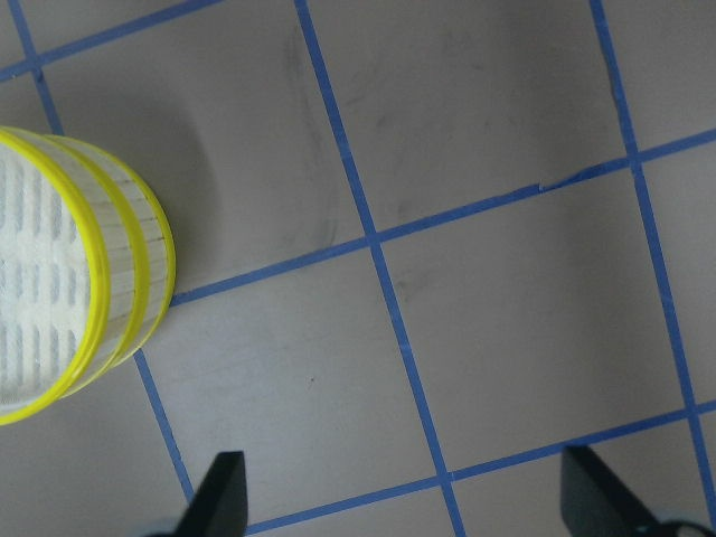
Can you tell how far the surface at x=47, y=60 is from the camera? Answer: Around 0.451 m
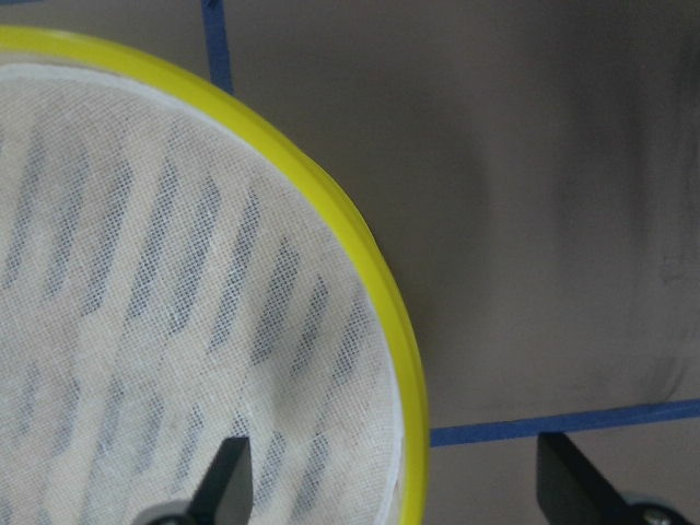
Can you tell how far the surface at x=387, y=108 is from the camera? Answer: Around 0.239 m
